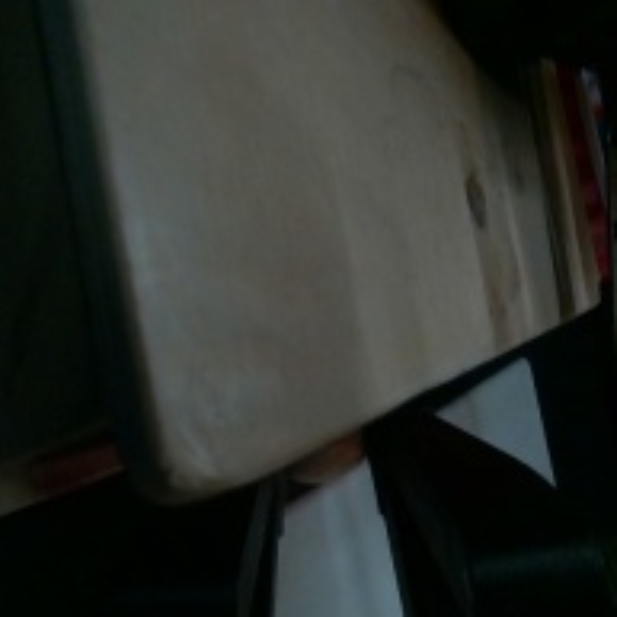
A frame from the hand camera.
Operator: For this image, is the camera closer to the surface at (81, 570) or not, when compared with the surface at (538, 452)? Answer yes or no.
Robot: yes
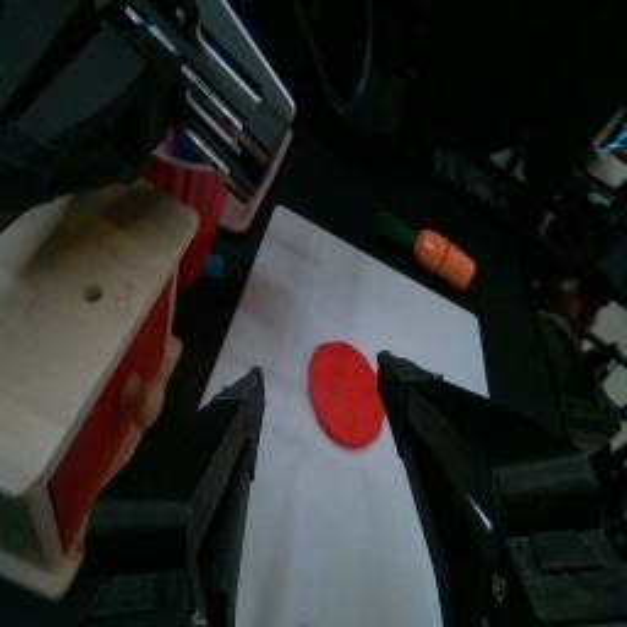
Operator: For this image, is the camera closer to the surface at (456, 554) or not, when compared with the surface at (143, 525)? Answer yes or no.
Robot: no
